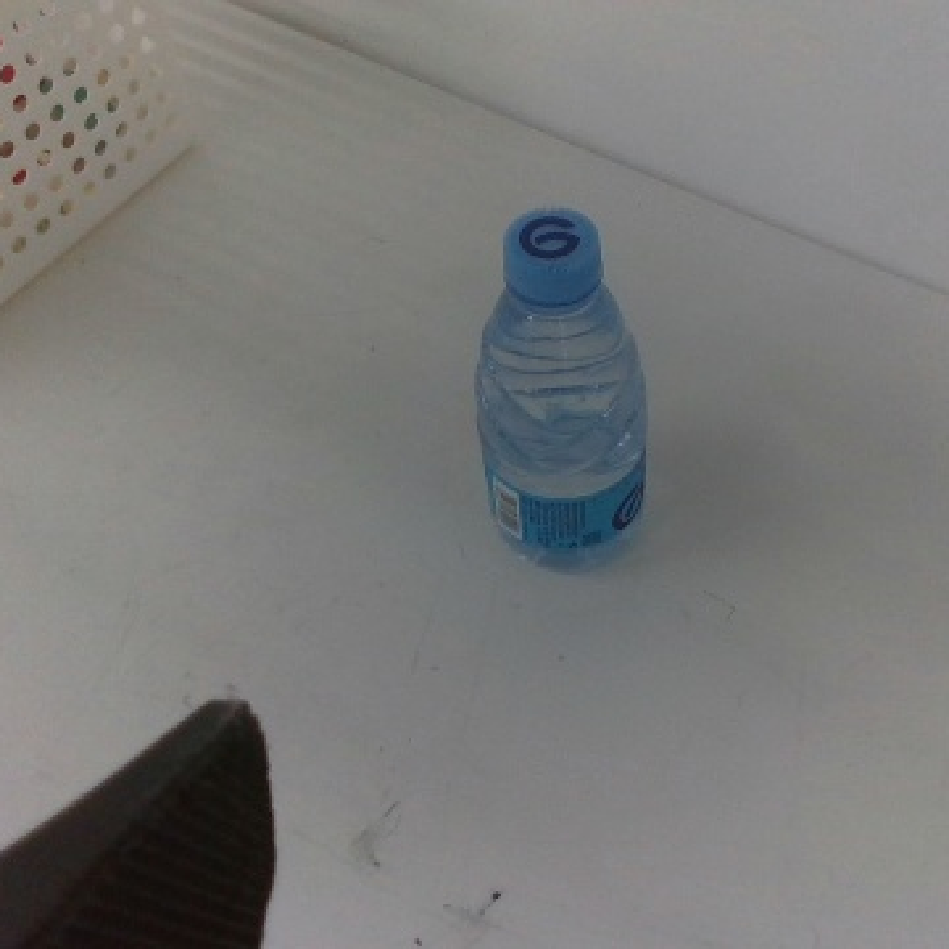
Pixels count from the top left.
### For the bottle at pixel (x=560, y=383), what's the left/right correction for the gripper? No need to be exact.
1 centimeter to the left

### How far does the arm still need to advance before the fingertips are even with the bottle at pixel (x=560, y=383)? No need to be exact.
29 centimeters

